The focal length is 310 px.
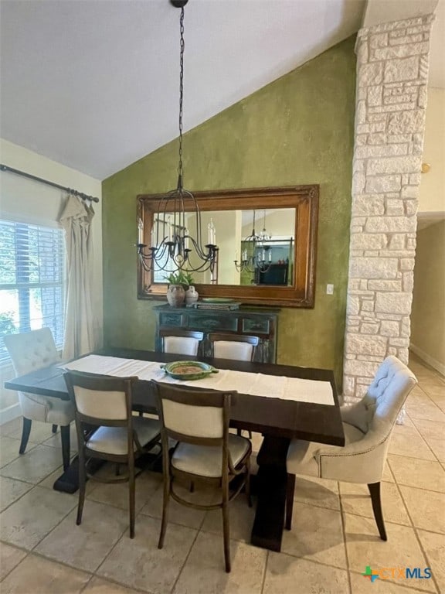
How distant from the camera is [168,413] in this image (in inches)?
61.1

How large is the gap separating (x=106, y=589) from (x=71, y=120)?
139 inches

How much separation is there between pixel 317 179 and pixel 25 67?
9.16 ft

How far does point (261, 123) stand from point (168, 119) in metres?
1.06

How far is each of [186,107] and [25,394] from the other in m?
3.19

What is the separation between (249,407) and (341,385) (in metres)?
2.12

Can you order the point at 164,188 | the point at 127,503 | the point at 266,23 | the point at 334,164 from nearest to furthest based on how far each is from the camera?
1. the point at 127,503
2. the point at 266,23
3. the point at 334,164
4. the point at 164,188

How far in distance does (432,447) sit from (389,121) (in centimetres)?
295

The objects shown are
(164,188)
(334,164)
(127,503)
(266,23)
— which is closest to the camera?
(127,503)

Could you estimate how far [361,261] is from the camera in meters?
3.09

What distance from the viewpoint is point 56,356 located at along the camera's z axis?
8.96ft

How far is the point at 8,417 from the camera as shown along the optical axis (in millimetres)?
2975

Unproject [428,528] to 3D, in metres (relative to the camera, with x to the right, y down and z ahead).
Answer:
(1.20, 1.35, 1.81)

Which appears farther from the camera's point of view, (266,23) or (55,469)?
(266,23)

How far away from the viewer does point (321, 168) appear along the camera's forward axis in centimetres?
342

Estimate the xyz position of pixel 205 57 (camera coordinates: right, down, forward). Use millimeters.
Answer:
(-154, -2211, 2865)

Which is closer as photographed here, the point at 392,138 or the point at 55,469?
the point at 55,469

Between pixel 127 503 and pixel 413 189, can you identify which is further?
pixel 413 189

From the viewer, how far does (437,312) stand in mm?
4680

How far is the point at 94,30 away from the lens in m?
2.26

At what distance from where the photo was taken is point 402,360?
9.95 ft

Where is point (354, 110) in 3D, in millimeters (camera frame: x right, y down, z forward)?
(1395, -1965, 3264)

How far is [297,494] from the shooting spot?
2078mm
